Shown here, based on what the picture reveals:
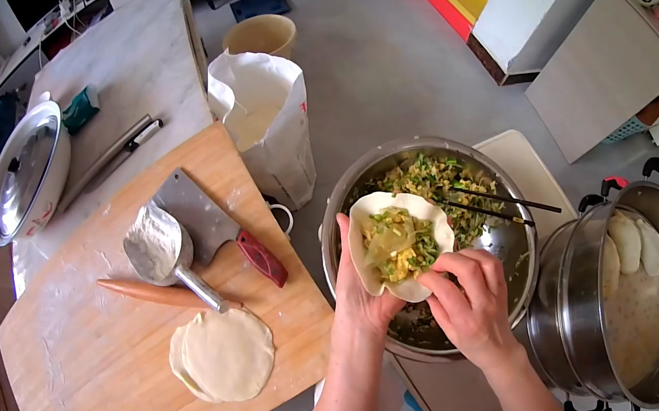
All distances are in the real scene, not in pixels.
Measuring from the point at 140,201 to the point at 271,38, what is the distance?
28.73 inches

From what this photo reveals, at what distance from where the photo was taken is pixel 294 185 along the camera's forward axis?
855mm

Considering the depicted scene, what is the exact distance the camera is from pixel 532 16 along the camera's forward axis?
2.715ft

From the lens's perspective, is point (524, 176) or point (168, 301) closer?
point (168, 301)

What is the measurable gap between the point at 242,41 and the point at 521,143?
942mm

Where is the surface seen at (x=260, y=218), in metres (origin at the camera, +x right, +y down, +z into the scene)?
(-0.114, 0.020, 0.504)

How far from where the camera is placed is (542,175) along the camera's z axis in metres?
0.540

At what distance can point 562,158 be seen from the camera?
3.493 feet

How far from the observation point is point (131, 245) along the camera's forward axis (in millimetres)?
476

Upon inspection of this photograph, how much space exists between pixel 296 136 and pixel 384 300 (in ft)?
1.609

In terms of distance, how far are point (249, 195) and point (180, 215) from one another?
0.130 meters

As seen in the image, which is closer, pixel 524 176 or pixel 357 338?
pixel 357 338

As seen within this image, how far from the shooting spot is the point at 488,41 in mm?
1112

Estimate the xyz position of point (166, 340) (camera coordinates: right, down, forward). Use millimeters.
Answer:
(-286, 214, 438)

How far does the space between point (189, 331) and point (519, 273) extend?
0.535m

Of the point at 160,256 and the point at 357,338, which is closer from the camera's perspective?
the point at 357,338

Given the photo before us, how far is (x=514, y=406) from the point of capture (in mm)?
244

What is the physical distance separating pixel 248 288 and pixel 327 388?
20.8 cm

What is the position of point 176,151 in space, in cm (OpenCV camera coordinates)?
(-31.1, -11.1, 56.6)

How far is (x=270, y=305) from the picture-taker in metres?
0.448

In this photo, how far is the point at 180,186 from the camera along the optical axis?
1.717 ft
